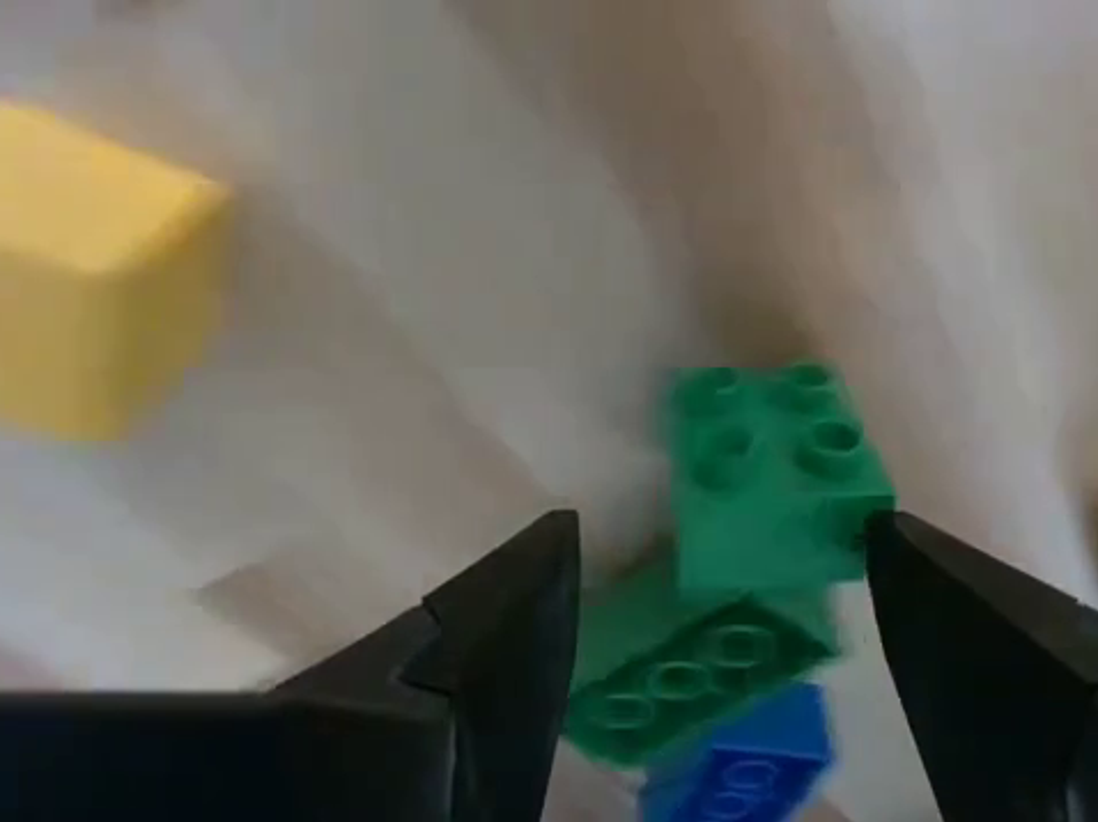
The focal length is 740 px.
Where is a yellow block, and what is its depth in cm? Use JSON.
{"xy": [58, 265], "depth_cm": 8.8}
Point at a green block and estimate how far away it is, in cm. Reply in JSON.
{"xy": [782, 476], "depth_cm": 11.2}
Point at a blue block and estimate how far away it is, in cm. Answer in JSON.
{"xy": [745, 756], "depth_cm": 16.7}
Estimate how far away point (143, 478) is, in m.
0.147
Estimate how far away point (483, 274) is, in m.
0.120
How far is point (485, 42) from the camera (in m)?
0.099
